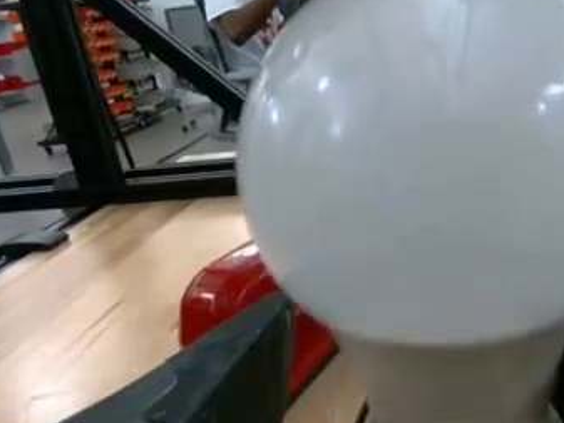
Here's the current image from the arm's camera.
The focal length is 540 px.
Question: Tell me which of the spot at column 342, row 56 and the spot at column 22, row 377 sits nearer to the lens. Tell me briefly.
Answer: It's the spot at column 342, row 56.

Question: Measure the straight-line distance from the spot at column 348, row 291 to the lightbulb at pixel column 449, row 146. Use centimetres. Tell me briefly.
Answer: Straight line: 2.0 cm.

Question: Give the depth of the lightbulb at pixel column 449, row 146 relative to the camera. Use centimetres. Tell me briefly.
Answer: Depth: 5.4 cm.

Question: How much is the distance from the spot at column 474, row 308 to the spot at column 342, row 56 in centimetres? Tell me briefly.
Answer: Approximately 3.1 cm.

